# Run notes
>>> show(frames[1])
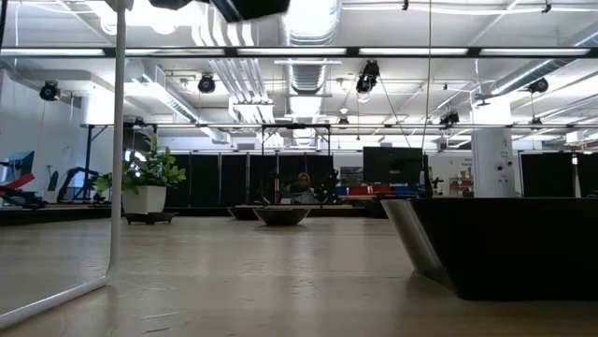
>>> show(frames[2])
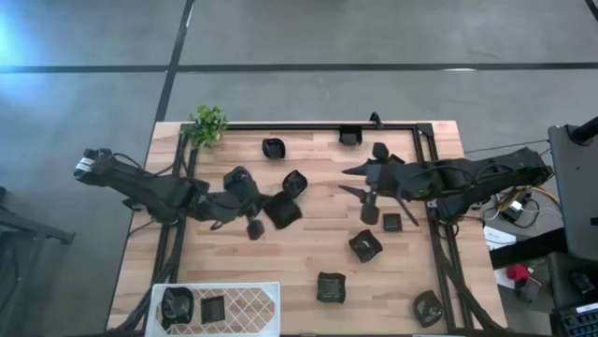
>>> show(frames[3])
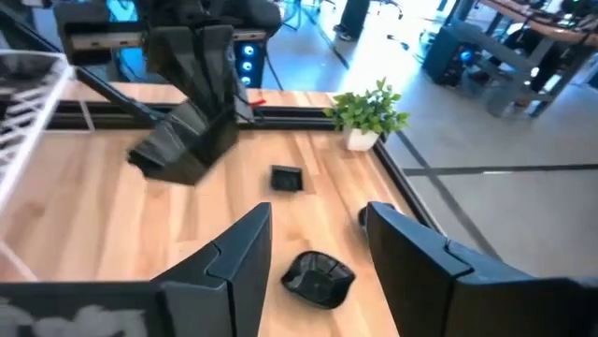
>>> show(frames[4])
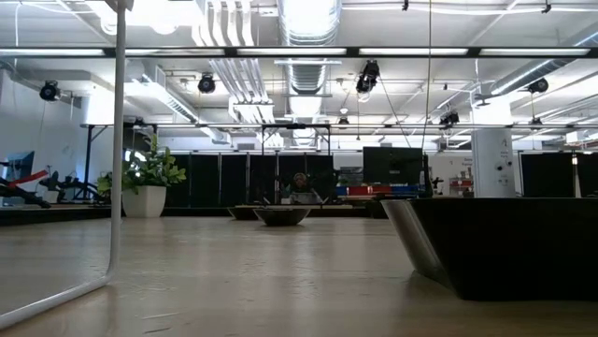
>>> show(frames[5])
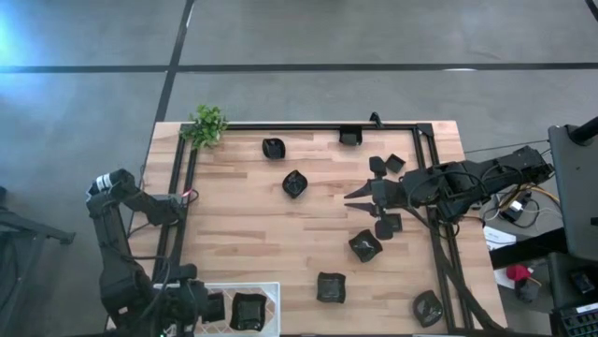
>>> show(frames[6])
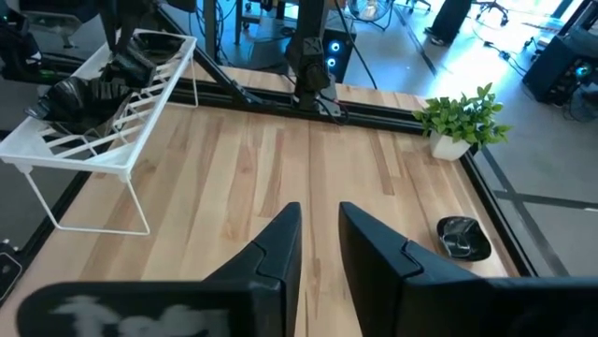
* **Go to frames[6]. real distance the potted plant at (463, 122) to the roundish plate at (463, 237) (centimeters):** 22.3
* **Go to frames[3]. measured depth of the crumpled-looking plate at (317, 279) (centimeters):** 44.4
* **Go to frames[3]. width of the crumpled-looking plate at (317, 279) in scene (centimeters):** 8.9
